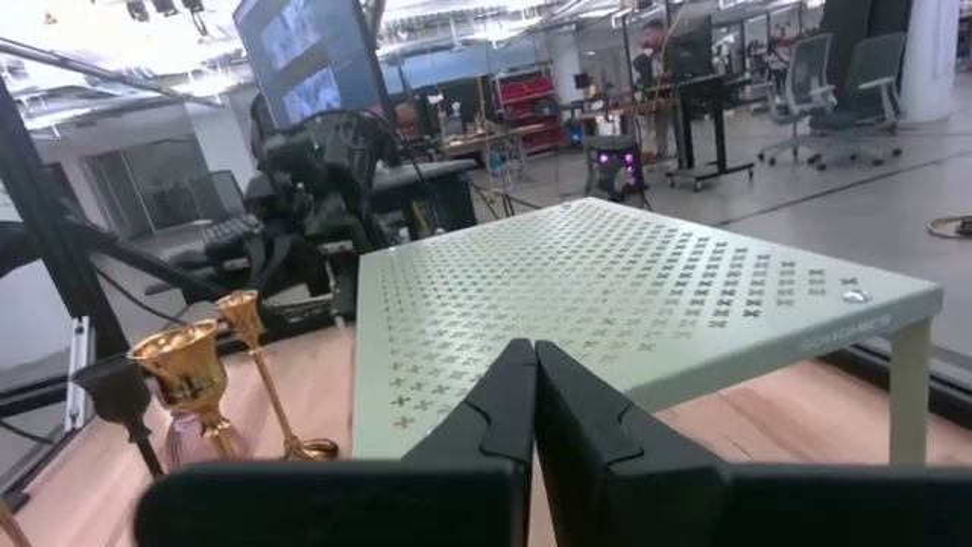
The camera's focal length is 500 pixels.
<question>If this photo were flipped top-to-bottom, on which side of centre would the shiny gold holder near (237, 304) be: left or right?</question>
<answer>left</answer>
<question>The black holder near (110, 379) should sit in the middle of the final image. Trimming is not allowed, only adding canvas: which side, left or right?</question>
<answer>left</answer>
